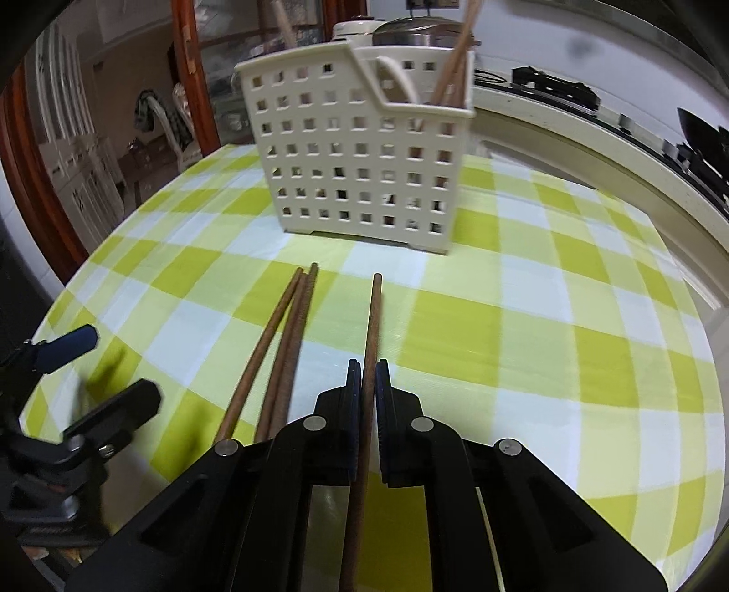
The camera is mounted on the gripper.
**Say the depth of point [314, 456]. In meters, please. Roughly is fine.**
0.07

**Say the depth of point [451, 122]. In meters, please. Roughly is fine.**
0.13

**Say the depth of point [242, 206]. In meters, please. Roughly is fine.**
0.28

**Say the depth of point [495, 400]. In meters, please. Roughly is fine.**
0.13

**Say the depth of point [265, 280]. In meters, please. Roughly is fine.**
0.20

